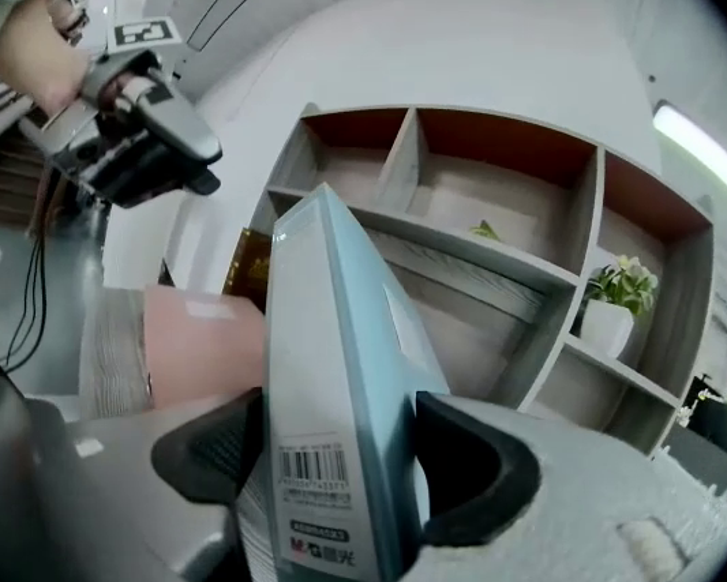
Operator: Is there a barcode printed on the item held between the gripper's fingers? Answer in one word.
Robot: Yes
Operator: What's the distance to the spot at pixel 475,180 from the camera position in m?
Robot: About 0.37 m
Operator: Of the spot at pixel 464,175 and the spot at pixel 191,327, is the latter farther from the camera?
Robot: No
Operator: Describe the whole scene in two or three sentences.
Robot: A gripper with black-tipped fingers holds a pale blue and white box in the foreground, with a pink object just to its left. Behind it is a grey wooden shelf unit with several compartments, one of which holds a plant in a white pot. At the upper left, a hand is near another grey device that has a black-and-white square marker on it.
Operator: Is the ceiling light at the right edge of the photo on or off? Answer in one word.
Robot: On
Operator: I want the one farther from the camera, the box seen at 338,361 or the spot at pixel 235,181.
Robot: The spot at pixel 235,181
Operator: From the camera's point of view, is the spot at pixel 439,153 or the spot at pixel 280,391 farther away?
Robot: The spot at pixel 439,153
